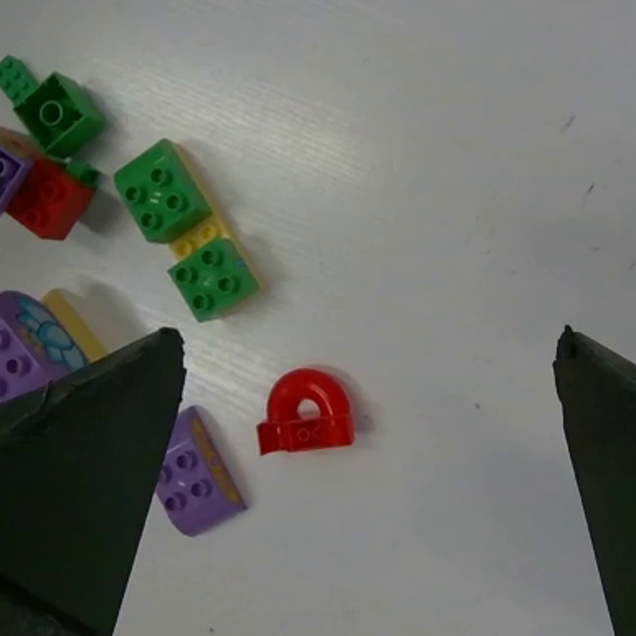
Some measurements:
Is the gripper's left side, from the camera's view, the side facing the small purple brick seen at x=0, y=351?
yes
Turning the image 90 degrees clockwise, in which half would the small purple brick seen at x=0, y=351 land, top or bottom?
top
